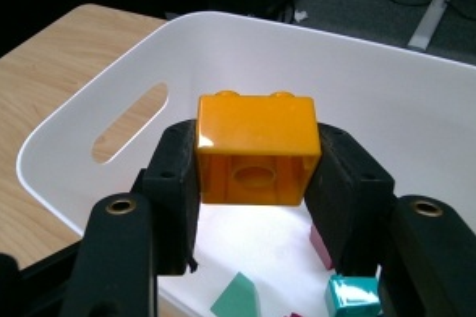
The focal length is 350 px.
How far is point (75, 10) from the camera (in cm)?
63.1
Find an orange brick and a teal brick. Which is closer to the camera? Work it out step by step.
Orange brick: at (258, 159), depth ≈ 9.0 cm
Teal brick: at (350, 298), depth ≈ 23.0 cm
Comparison: 9.0 < 23.0
Closer: orange brick
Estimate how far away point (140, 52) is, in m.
0.251
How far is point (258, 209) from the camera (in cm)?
31.3
